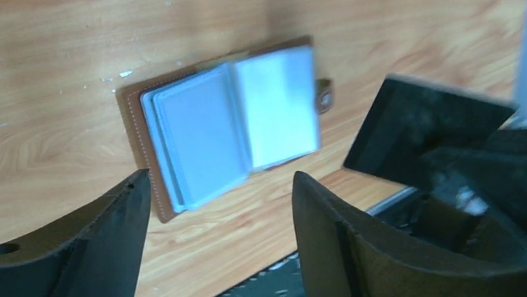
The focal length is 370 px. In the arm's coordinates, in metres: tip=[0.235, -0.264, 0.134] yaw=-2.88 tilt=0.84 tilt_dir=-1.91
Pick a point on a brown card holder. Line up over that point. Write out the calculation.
Brown card holder: pixel (129, 92)
Spot straight below the gripper: (123, 122)
Gap right in the image ~ 0.004 m
Gap up in the image ~ 0.020 m
Image right, in the arm's axes = (cos(yaw), sin(yaw)) = (cos(-2.88), sin(-2.88)) = (-0.966, -0.259)
Image up, in the arm's axes = (-sin(yaw), cos(yaw)) = (0.259, -0.966)
Move = gap right * image right + gap up * image up = 0.004 * (-0.966, -0.259) + 0.020 * (0.259, -0.966) = (0.001, -0.020) m
New position = tip + move = (0.235, -0.264) + (0.001, -0.020) = (0.236, -0.284) m
Distance to move = sqrt(0.001**2 + (-0.020)**2) = 0.02002 m
Already lined up (within 0.02 m)? 0.02002 >= 0.02, so no
